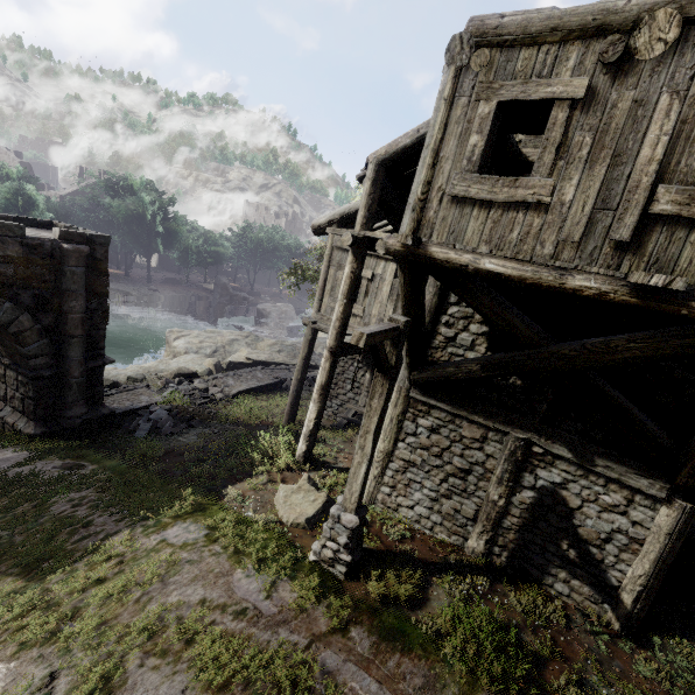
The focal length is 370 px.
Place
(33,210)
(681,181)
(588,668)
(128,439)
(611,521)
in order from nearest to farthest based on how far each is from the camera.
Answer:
(681,181), (588,668), (611,521), (128,439), (33,210)

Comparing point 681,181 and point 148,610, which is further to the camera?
point 148,610

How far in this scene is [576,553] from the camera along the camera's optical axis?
6.77 meters

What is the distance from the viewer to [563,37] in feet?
15.4

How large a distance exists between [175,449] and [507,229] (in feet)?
34.4

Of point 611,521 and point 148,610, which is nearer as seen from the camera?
point 148,610

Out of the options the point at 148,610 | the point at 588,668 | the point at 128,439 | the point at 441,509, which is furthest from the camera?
the point at 128,439

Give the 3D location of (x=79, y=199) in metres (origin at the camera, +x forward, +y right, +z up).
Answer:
(42.32, -30.60, 16.77)

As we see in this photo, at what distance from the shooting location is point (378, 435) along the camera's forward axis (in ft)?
20.8

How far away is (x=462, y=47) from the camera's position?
525cm

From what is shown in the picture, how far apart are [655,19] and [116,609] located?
9926 mm

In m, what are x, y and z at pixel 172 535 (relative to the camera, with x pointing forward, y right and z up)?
(6.71, -3.25, -3.49)

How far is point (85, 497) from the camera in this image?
7542mm

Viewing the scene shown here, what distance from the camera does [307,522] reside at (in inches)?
307

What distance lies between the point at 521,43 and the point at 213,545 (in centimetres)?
898

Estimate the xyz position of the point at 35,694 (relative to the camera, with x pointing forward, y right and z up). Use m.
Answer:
(4.02, -3.54, -3.94)

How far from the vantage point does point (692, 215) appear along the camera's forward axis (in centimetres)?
411

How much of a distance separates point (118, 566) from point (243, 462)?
4.44 m

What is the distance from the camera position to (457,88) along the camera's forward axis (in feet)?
17.6

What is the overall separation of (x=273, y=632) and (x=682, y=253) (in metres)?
7.01

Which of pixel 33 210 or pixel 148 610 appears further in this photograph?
pixel 33 210

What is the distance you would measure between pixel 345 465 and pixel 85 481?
21.2 feet

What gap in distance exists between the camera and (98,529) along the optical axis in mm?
6666
